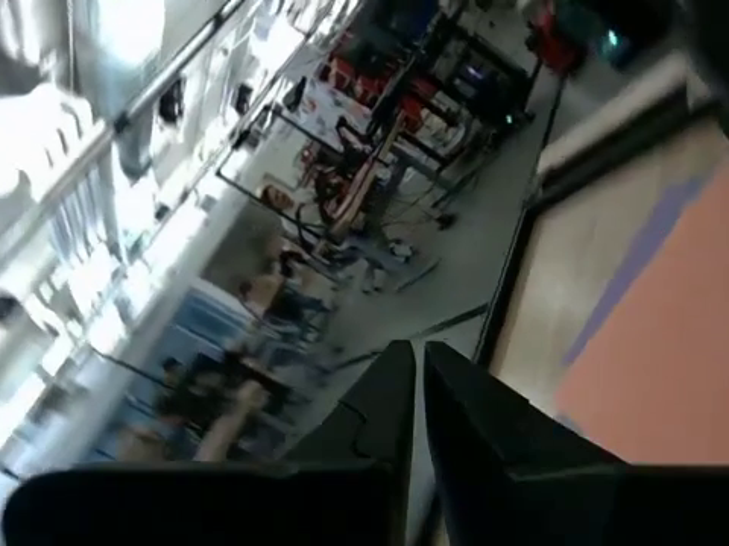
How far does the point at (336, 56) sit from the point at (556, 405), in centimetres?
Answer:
383.8cm.
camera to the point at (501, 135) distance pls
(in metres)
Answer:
4.128m.
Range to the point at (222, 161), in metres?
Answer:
4.652m.
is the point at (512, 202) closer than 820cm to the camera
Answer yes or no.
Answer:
Yes.
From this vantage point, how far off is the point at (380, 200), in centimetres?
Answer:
437.7cm.
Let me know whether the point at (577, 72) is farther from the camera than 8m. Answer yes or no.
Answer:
No.
